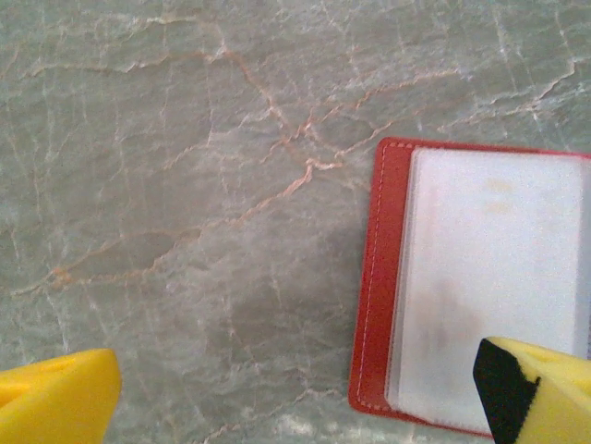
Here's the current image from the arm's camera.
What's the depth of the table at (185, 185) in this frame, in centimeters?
15.8 centimeters
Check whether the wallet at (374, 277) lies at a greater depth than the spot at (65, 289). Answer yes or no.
no
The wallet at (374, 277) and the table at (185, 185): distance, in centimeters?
8.9 centimeters
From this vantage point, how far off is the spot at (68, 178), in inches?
6.6 inches
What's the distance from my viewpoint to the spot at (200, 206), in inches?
6.1 inches
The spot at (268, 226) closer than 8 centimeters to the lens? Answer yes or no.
no
